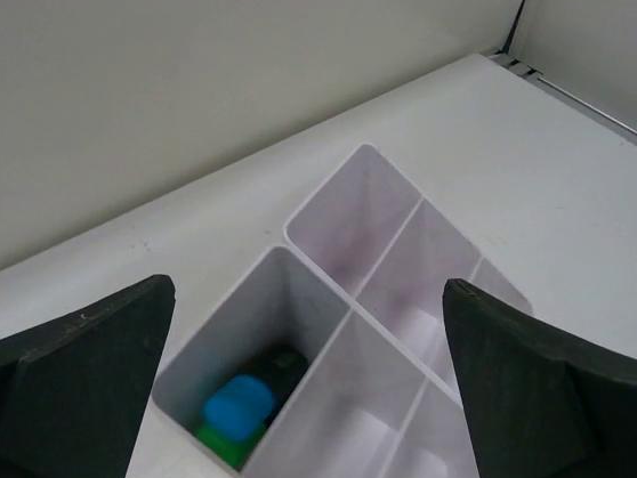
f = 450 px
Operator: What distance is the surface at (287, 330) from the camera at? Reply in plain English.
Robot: Seen from the camera, the surface at (287, 330) lies at a depth of 26.8 centimeters.
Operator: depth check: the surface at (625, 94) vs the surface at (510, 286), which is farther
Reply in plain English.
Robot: When the surface at (625, 94) and the surface at (510, 286) are compared by camera distance, the farther is the surface at (625, 94).
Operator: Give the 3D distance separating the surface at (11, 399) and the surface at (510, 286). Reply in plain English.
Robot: The direct distance between the surface at (11, 399) and the surface at (510, 286) works out to 28.1 centimeters.
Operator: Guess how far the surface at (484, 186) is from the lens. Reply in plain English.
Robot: The camera sees the surface at (484, 186) at a depth of 45.6 centimeters.
